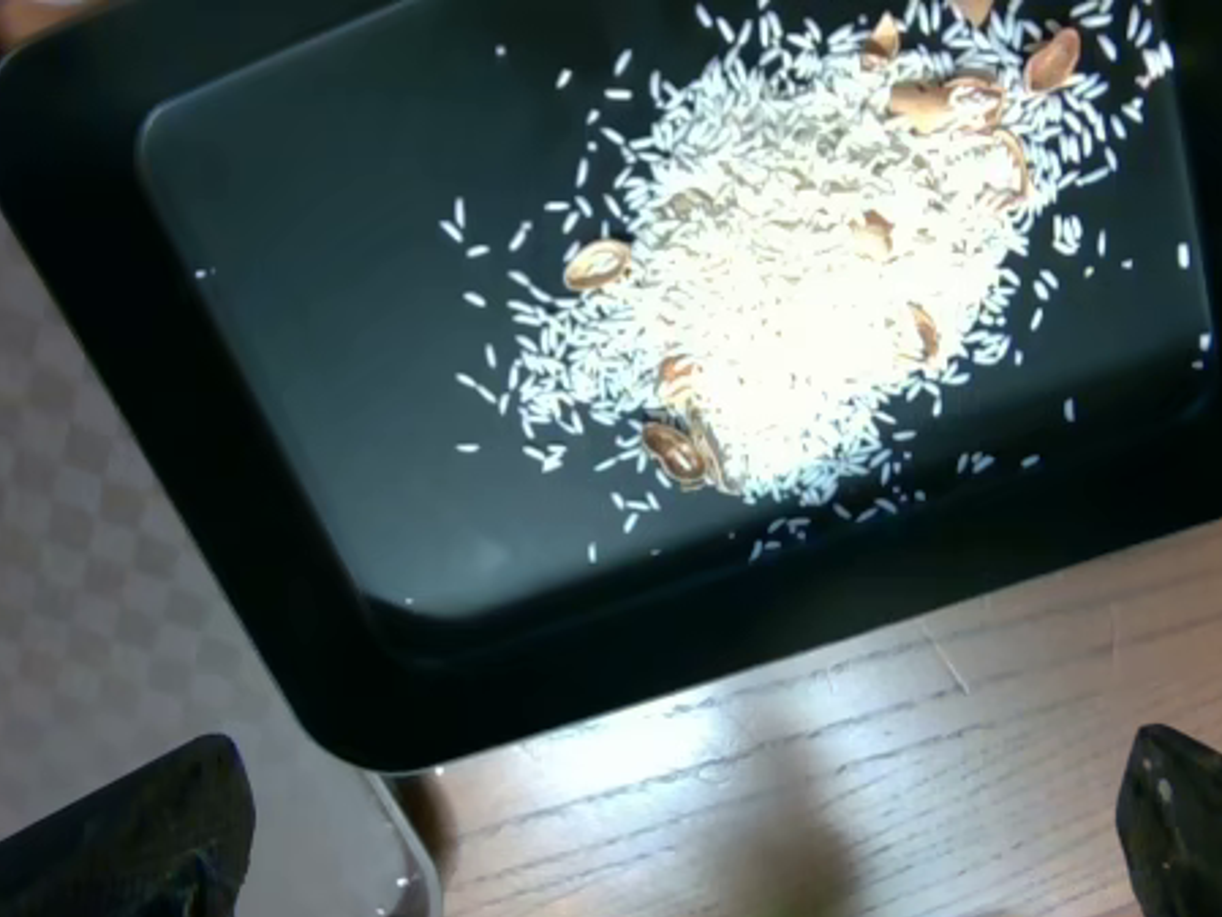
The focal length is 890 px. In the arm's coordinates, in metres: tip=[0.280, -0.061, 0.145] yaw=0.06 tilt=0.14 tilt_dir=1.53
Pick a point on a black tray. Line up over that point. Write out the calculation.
Black tray: pixel (235, 145)
Spot straight below the gripper: (661, 449)
Offset right in the picture ≈ -0.107 m
Offset up in the picture ≈ 0.079 m
Picture right, in the arm's axes = (cos(yaw), sin(yaw)) = (cos(0.06), sin(0.06)) = (0.998, 0.060)
Picture up, in the arm's axes = (-sin(yaw), cos(yaw)) = (-0.060, 0.998)
Move = offset right × picture right + offset up × picture up = -0.107 × (0.998, 0.060) + 0.079 × (-0.060, 0.998) = (-0.112, 0.072) m
Goal = tip + move = (0.280, -0.061) + (-0.112, 0.072) = (0.168, 0.011) m
Distance to move = √((-0.112)² + 0.072²) = 0.133 m
Lined up to begin with (within 0.02 m)? 0.133 ≥ 0.02, so no
